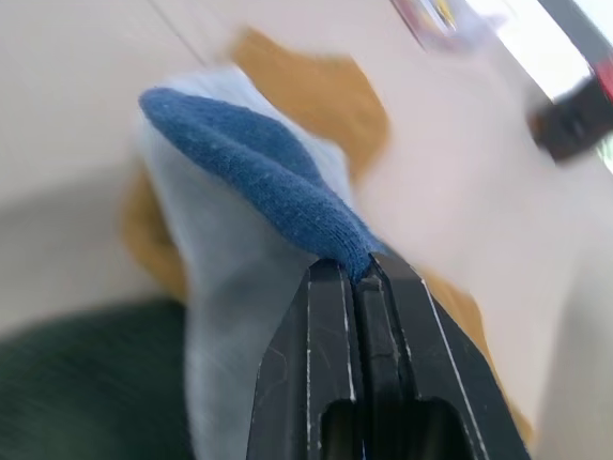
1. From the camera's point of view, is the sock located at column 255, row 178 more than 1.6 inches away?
yes
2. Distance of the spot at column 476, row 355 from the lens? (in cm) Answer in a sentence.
Looking through the camera, the spot at column 476, row 355 is about 6.4 centimeters away.
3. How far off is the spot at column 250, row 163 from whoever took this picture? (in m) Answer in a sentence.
The range from the camera to the spot at column 250, row 163 is 0.100 meters.
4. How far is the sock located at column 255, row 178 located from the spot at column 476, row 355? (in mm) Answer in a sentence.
Going straight from the sock located at column 255, row 178 to the spot at column 476, row 355 covers 59 millimeters.
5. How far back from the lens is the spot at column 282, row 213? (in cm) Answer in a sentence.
The distance from the camera to the spot at column 282, row 213 is 9.2 centimeters.
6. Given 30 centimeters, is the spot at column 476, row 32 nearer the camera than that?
no
